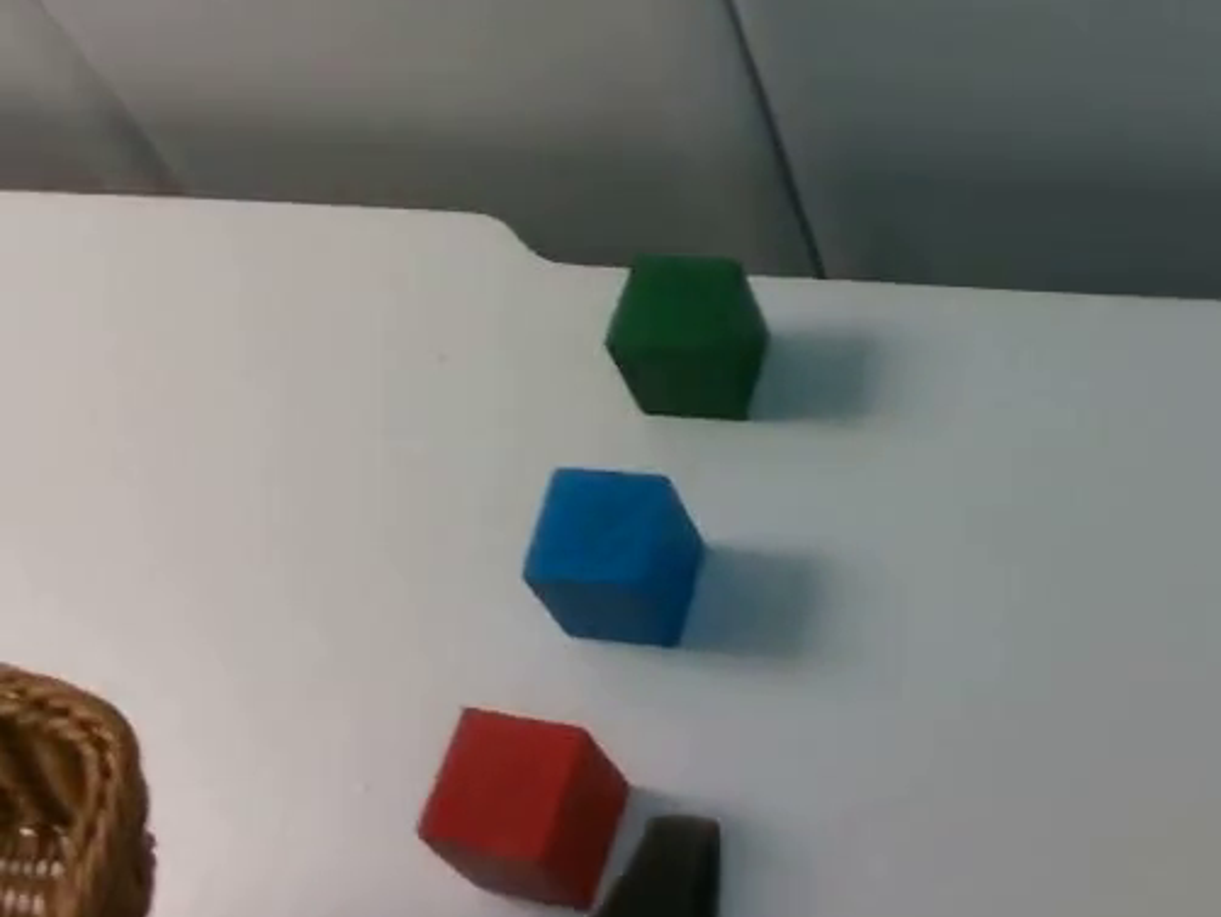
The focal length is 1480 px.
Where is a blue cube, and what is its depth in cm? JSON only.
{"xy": [614, 560], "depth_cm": 54.5}
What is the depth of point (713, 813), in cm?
54.1
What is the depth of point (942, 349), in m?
0.638
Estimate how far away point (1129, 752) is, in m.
0.516
